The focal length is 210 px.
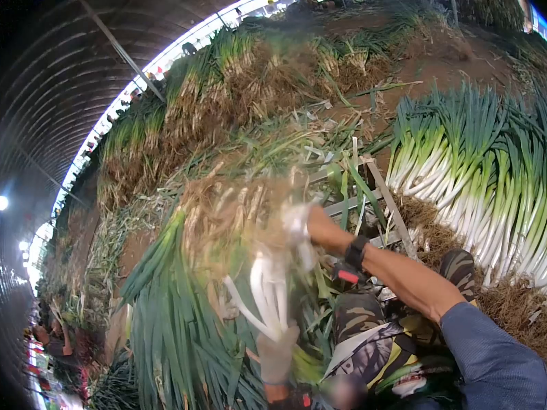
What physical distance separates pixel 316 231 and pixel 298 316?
1.075 ft

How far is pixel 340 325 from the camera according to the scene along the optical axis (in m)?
0.378

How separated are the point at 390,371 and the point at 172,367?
564 millimetres

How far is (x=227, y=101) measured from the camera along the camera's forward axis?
161.2 cm

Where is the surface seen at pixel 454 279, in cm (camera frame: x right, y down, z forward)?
(39.7, 15.9, 31.3)

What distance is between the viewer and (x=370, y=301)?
0.365 meters

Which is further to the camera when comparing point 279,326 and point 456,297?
point 279,326

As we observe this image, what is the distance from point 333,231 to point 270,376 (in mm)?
305

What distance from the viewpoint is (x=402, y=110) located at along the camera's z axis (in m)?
1.006

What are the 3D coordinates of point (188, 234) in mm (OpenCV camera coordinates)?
(-300, 98, 692)

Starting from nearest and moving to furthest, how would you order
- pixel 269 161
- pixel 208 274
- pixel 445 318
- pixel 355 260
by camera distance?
pixel 445 318 → pixel 355 260 → pixel 208 274 → pixel 269 161

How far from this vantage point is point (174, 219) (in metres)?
0.712

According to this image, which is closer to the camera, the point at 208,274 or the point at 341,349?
the point at 341,349

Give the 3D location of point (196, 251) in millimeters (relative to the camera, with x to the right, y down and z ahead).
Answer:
(-271, 157, 691)

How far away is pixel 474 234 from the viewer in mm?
431

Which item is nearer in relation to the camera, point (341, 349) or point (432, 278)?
point (432, 278)

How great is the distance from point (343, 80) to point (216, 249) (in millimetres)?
1524

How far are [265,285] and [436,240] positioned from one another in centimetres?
58.7

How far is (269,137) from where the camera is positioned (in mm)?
1446

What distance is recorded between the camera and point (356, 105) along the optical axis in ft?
4.345

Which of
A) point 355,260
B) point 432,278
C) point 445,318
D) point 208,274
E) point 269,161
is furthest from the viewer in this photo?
point 269,161

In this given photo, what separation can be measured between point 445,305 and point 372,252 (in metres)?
0.162

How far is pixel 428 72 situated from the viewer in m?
1.158
